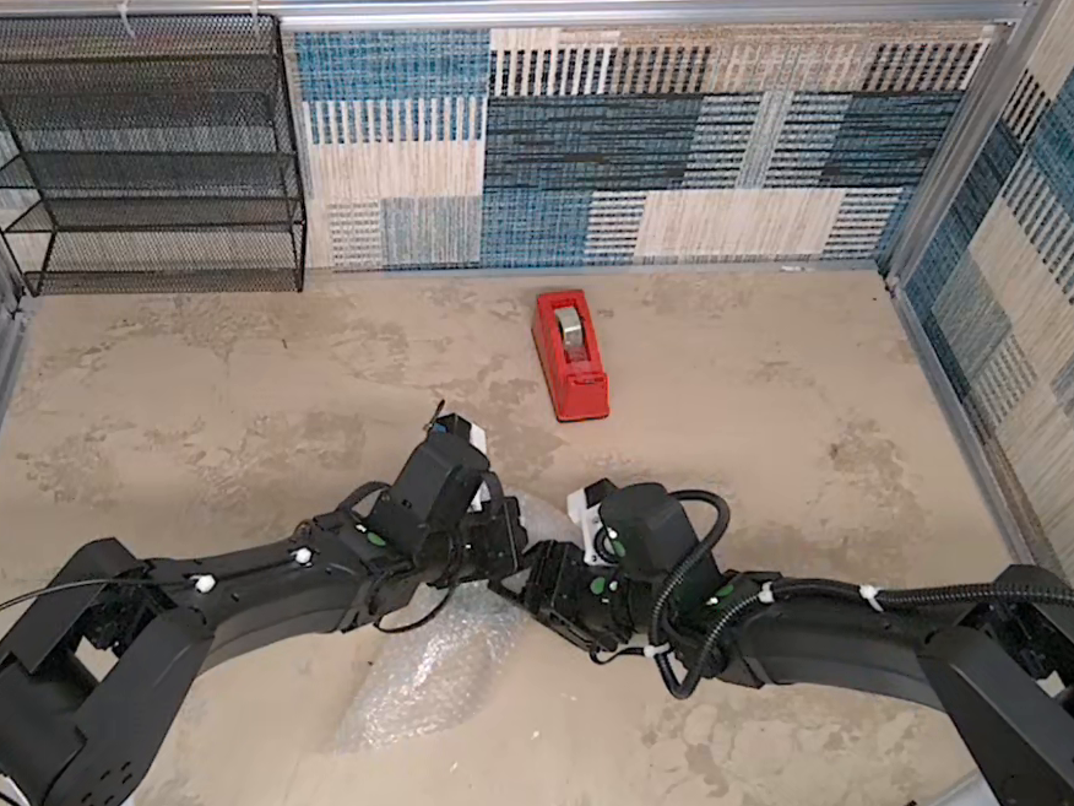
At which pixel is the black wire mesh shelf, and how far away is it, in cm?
(125, 155), 112.1 cm
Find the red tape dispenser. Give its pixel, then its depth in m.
(562, 324), 1.079 m
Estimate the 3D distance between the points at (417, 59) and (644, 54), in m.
0.25
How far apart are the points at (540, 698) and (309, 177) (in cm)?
65.7
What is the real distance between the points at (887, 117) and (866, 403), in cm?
33.9
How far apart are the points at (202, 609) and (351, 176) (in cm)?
73.4
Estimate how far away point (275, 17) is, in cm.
94.7
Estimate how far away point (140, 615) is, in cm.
51.9
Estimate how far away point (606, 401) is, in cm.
108.1
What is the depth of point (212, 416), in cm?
110.5
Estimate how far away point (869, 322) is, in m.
1.18
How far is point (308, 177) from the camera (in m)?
1.15
